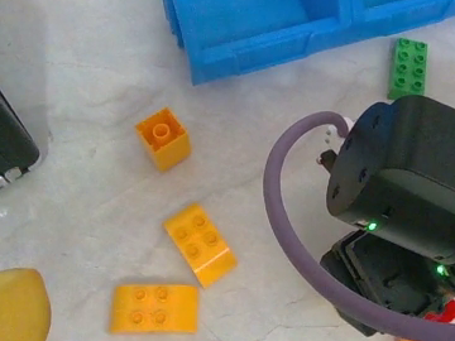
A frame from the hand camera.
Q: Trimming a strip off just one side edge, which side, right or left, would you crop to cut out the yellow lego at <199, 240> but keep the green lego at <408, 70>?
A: left
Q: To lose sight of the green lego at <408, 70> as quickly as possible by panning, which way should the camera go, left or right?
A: left
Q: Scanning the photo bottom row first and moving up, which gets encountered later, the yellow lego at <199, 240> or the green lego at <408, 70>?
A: the green lego
